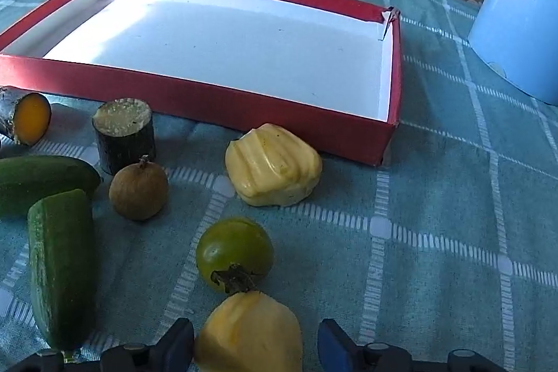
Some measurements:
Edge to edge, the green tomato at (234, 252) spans 3.4 cm.
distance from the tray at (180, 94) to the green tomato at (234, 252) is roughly 11.5 cm
